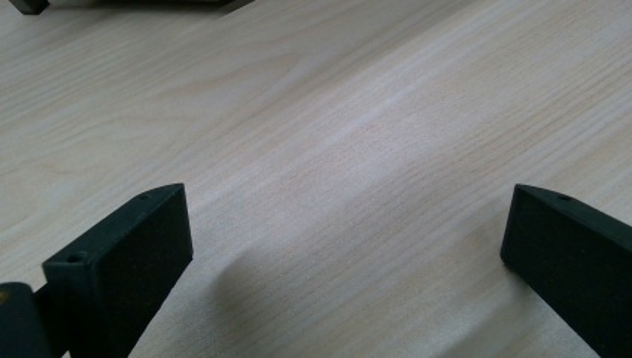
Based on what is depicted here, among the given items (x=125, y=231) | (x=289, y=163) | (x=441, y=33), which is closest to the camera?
(x=125, y=231)

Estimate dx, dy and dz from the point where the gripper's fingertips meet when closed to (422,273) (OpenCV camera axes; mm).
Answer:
(32, 29, 12)

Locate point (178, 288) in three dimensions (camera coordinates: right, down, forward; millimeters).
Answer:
(-57, 45, 134)

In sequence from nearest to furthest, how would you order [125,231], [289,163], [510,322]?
[125,231]
[510,322]
[289,163]

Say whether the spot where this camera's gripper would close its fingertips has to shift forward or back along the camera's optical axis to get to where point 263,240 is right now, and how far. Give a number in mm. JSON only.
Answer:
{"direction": "forward", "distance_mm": 26}

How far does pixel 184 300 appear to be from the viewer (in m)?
0.131

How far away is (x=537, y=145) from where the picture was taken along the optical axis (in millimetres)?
147

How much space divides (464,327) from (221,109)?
0.155 metres

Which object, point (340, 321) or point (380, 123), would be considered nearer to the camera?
point (340, 321)

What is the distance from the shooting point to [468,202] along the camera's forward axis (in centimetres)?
13.7

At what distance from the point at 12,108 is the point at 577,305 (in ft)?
0.968

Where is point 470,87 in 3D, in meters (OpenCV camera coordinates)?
(0.080, -0.048, 0.168)

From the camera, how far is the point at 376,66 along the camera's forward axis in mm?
183

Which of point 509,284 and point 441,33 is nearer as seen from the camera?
point 509,284

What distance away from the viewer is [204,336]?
0.124 meters

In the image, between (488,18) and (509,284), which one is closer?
(509,284)

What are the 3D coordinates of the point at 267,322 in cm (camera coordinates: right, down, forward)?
(-1.9, 5.5, 12.3)

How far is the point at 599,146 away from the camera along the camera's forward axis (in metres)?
0.142

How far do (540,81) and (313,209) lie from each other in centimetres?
13.4

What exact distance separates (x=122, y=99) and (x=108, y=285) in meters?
0.171

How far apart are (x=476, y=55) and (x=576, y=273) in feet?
0.465

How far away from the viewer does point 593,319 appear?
2.73 inches

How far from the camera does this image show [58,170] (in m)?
0.174

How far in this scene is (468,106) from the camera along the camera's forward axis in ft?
0.531

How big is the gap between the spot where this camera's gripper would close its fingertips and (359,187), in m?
0.035

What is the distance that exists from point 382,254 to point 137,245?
9.1cm

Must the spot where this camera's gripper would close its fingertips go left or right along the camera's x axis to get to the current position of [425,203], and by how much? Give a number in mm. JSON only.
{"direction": "right", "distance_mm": 37}
